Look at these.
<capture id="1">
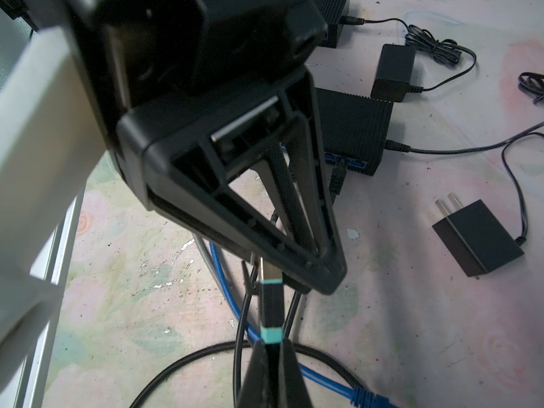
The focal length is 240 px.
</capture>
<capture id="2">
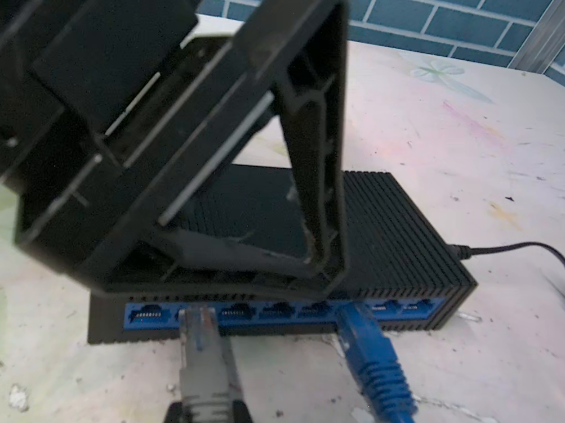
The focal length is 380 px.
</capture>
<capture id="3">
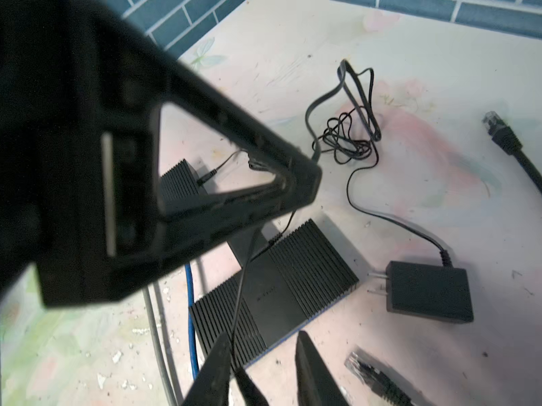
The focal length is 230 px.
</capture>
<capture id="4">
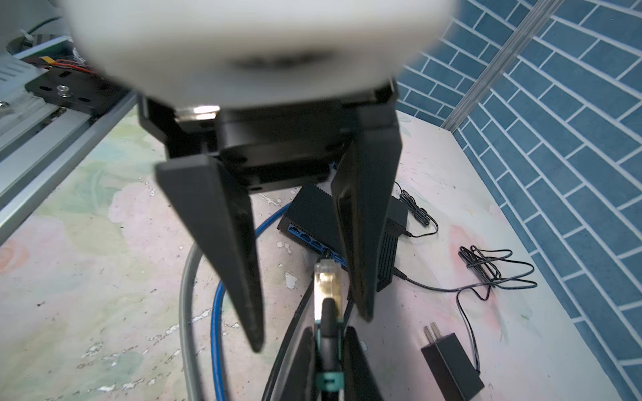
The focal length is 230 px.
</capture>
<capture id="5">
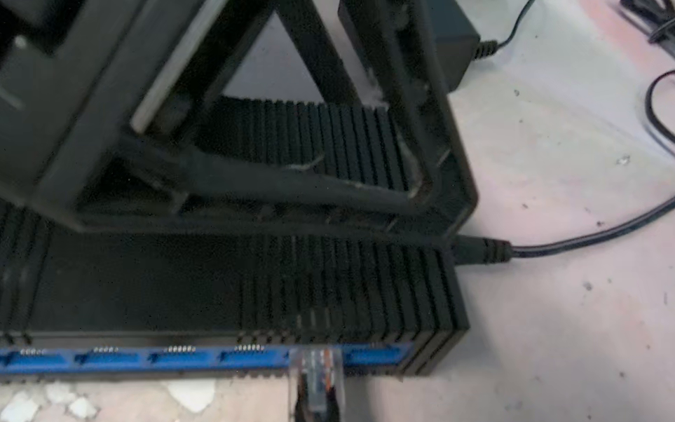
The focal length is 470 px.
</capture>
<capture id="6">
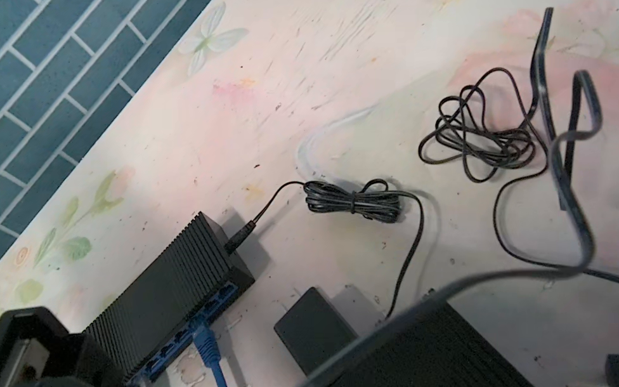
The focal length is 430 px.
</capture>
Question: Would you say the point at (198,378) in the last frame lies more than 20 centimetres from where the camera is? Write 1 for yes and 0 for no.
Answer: 1

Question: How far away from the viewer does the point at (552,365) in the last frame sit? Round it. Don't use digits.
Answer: Twenty-one centimetres

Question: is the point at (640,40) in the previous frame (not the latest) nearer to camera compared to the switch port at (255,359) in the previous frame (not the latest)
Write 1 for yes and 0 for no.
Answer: 0

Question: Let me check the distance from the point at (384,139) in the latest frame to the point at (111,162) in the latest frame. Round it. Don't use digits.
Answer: Thirty-three centimetres

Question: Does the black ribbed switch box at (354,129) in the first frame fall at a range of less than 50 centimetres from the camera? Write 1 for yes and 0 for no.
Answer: 1

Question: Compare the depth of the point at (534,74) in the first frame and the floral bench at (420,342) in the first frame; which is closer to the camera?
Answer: The floral bench at (420,342) in the first frame

